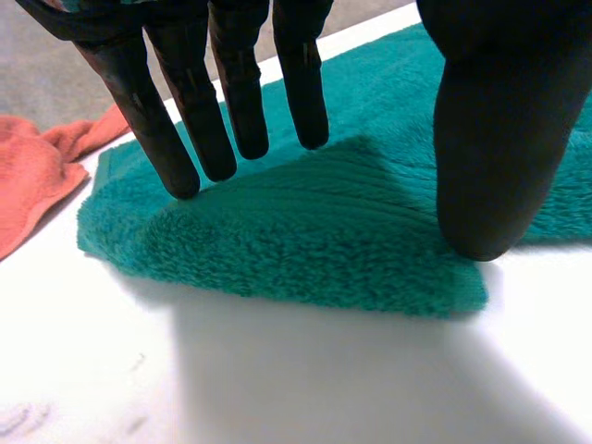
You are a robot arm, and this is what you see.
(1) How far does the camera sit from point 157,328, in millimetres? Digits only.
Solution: 141
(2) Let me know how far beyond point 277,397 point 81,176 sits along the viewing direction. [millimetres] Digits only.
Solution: 209
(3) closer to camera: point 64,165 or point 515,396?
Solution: point 515,396
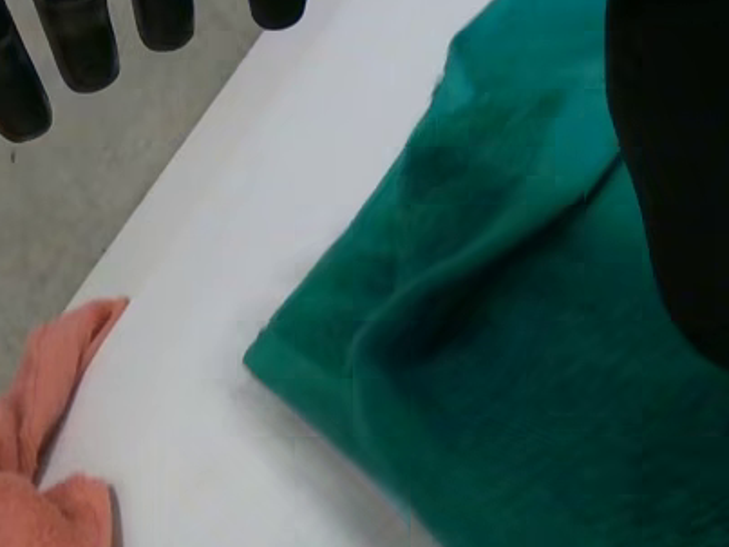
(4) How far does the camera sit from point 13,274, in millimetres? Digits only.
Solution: 544
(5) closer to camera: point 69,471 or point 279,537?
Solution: point 279,537
